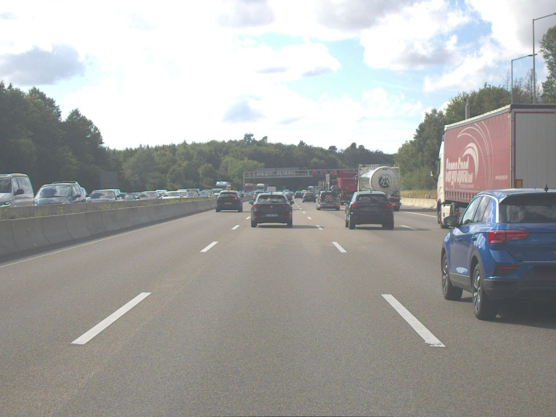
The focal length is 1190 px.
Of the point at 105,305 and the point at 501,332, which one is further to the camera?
the point at 105,305

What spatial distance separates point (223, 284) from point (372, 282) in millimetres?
2441

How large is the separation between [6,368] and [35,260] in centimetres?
1532

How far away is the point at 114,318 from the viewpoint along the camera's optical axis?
46.2 feet

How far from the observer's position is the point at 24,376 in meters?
9.76

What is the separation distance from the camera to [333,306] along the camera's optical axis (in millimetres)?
15695

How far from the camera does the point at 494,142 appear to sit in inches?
1501

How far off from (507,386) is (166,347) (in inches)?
147

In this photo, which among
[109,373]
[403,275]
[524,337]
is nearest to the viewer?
[109,373]

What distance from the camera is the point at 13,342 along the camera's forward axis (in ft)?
39.1

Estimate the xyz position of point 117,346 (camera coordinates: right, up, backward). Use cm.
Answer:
(-152, -131, -1133)

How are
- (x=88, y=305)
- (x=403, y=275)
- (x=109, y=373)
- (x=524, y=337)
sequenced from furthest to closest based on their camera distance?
(x=403, y=275) > (x=88, y=305) > (x=524, y=337) > (x=109, y=373)

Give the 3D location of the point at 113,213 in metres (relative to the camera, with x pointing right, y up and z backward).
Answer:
(-5.86, -0.18, -42.57)

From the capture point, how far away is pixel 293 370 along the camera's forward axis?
10.2 meters

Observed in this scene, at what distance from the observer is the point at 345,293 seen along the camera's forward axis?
17.5 meters

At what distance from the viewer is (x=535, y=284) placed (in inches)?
474

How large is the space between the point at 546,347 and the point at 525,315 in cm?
62

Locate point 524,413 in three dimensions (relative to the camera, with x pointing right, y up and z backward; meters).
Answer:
(1.69, -1.40, -8.16)

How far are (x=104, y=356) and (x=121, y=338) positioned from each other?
1321mm

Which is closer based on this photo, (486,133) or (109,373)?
(109,373)

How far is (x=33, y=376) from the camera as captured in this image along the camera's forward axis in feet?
32.1

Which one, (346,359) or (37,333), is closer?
(346,359)

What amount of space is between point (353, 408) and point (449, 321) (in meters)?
5.72
